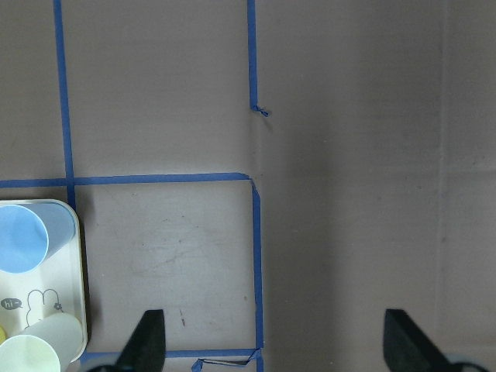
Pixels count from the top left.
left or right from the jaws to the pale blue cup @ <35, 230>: left
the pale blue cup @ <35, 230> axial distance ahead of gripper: 0.301 m
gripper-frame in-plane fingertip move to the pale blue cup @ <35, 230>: 0.293 m left, 0.033 m down
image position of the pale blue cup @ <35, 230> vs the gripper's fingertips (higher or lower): higher
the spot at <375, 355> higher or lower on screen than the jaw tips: lower
